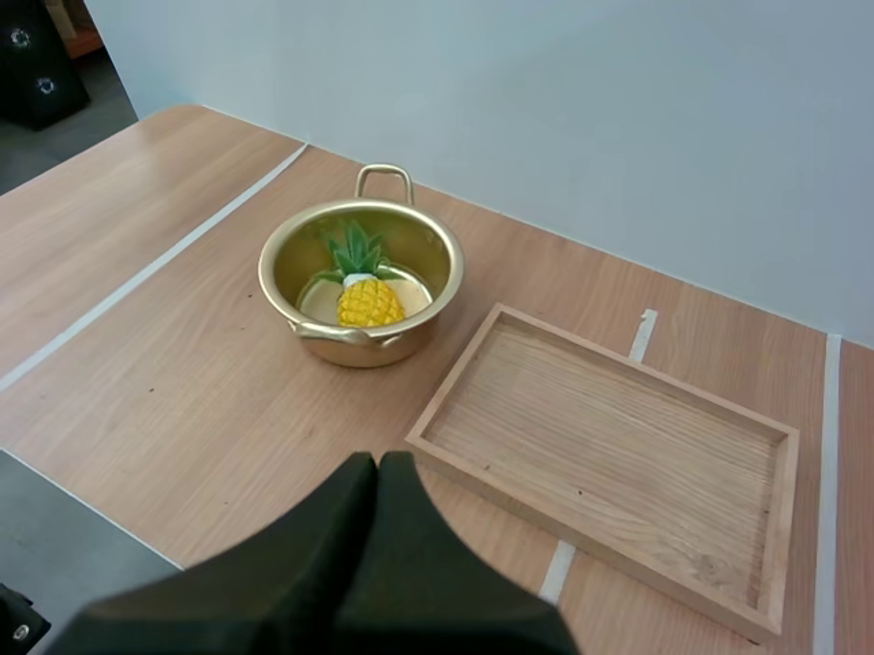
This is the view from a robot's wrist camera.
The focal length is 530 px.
Mirror this picture across its horizontal midline: is the wooden tray located at column 663, row 478 now left or right of centre?
Right.
Would it be wrong to say the part of the wooden tray located at column 663, row 478 is in the right half of the picture?
No.
